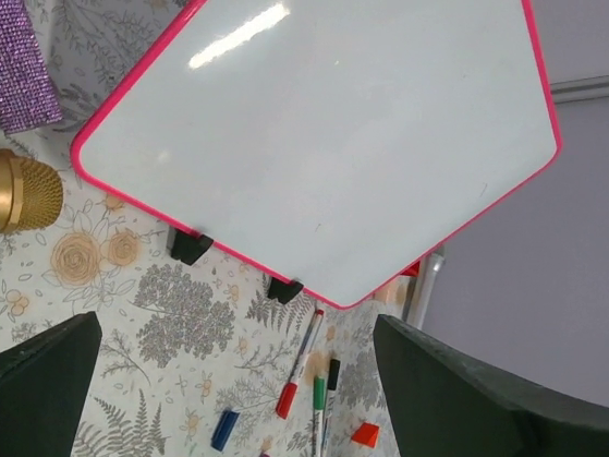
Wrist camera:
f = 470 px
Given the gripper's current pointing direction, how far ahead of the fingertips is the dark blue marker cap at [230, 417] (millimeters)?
roughly 105 millimeters

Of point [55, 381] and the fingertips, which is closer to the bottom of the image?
point [55, 381]

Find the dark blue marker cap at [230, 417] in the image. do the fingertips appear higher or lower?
higher

